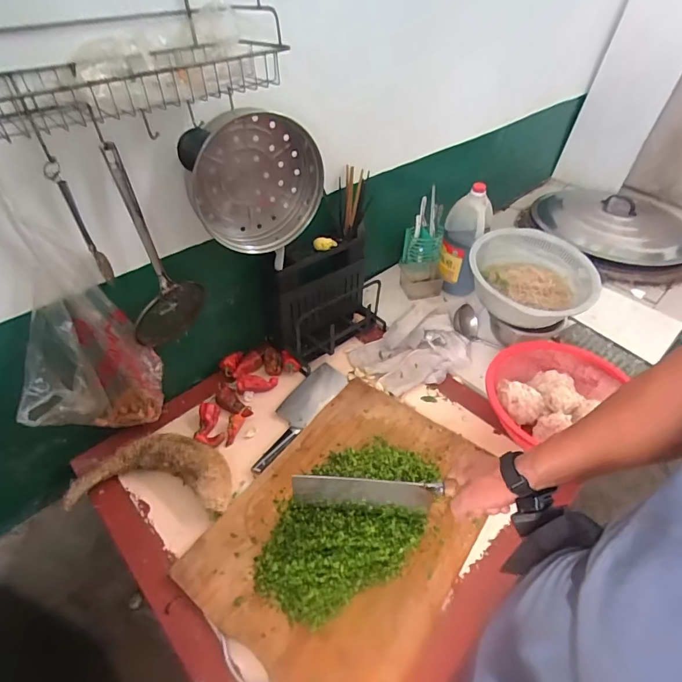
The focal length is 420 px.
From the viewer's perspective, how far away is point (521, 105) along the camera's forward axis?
1.440 metres

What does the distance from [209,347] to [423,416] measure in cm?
51.3

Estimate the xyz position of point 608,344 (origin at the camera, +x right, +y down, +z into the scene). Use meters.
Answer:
(0.644, 0.008, 1.022)

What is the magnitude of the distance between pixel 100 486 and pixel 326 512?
0.429m

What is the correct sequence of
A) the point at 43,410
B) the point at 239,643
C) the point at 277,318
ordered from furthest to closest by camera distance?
1. the point at 277,318
2. the point at 43,410
3. the point at 239,643

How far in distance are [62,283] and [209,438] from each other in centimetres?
37.7

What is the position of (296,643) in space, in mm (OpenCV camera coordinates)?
(-62, 420, 588)

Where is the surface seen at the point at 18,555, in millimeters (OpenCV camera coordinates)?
(-674, 448, 887)

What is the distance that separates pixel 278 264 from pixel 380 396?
358 mm

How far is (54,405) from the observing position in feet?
2.317

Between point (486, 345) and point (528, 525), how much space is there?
1.845 feet

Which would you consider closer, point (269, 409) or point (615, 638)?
point (615, 638)

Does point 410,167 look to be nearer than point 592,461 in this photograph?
No

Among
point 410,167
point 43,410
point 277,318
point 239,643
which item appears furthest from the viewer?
point 410,167

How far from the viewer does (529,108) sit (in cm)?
146.1

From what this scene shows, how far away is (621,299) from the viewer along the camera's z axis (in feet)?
3.885

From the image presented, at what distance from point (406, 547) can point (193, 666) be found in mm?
346

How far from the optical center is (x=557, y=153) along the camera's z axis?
1.909 metres

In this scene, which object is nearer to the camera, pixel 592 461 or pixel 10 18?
pixel 592 461

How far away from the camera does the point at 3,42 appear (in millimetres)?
532

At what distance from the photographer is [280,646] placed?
588 millimetres

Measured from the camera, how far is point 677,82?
5.130 ft

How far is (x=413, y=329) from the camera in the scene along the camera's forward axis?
1.016 m
